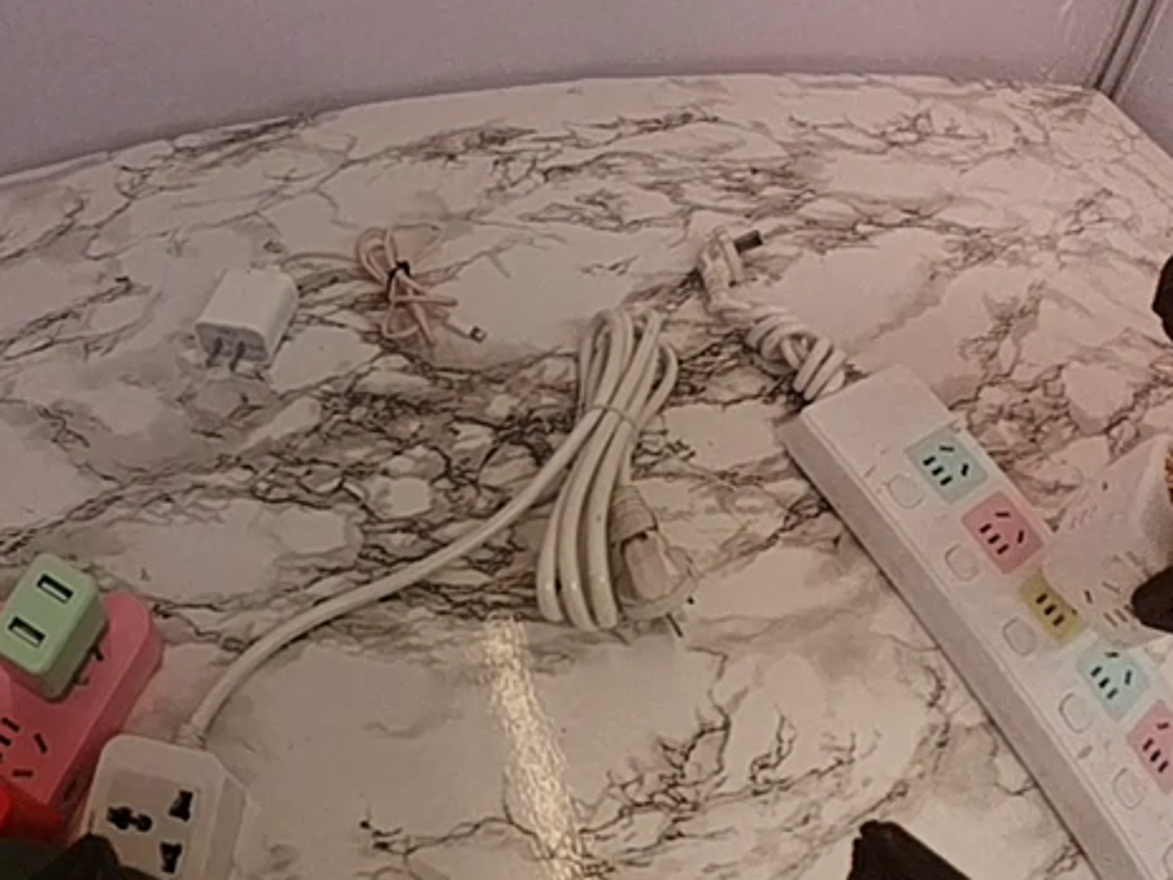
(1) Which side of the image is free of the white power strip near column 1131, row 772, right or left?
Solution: left
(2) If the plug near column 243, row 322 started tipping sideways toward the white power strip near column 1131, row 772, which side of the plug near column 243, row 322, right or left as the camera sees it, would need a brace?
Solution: right
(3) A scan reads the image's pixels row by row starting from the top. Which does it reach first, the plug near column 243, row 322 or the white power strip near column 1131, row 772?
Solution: the plug
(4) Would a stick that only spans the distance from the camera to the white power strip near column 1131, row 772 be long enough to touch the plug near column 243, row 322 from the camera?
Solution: no
